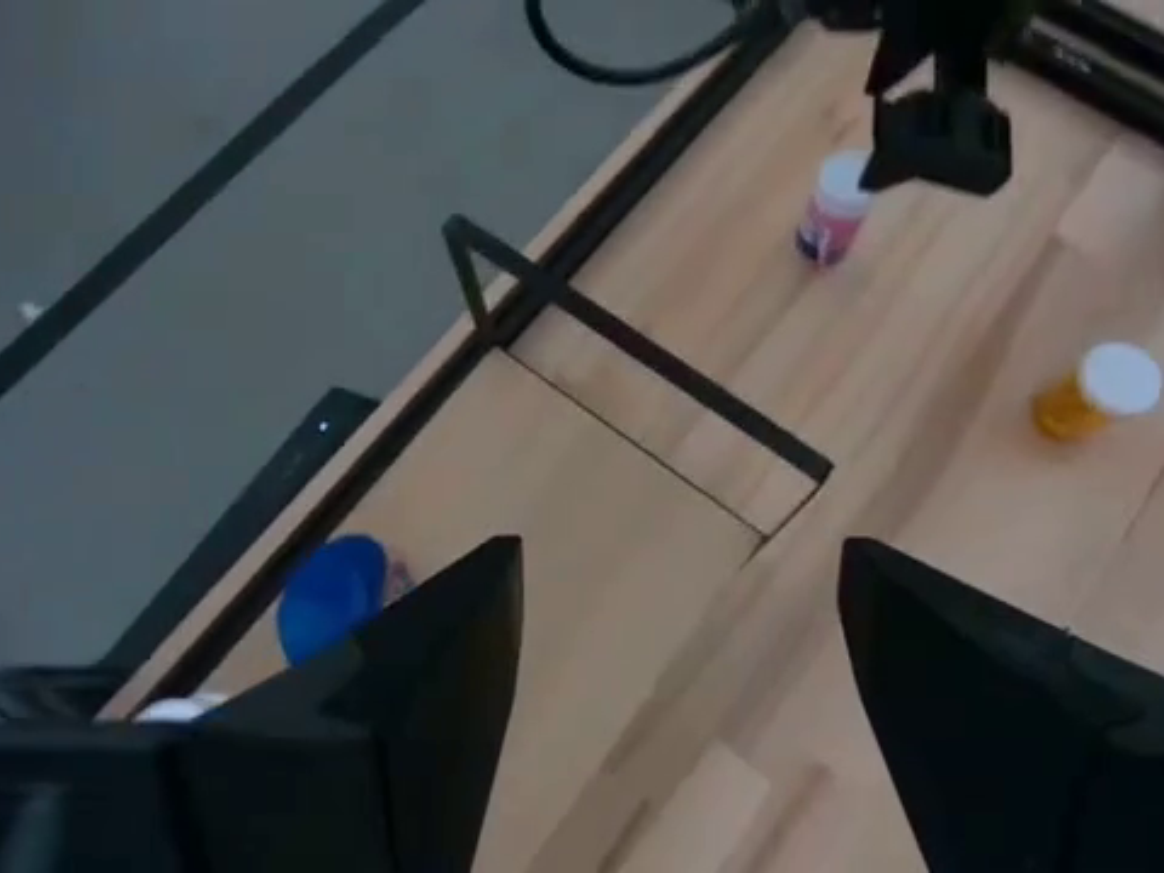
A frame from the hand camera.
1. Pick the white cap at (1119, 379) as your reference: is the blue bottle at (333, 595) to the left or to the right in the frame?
Left.
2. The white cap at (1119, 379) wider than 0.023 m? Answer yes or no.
Yes.
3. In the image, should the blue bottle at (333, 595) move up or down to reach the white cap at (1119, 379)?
Up.
